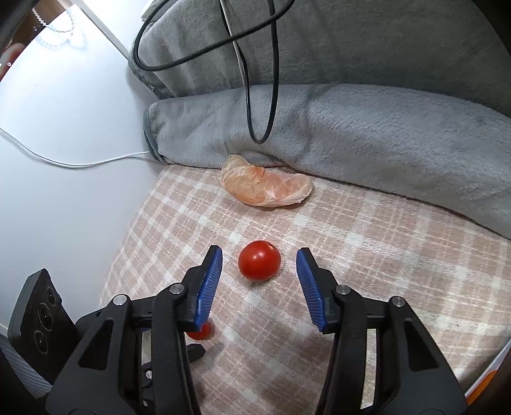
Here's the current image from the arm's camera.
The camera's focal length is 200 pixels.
Query: Picture a shutter sliding down over the image from the top. Which gets covered first: the larger red tomato @ (259, 258) or the peeled orange segment?
Result: the peeled orange segment
Query: If the picture were mirrored top-to-bottom, would the larger red tomato @ (259, 258) then sit nearer the bottom edge than the peeled orange segment?
Result: no
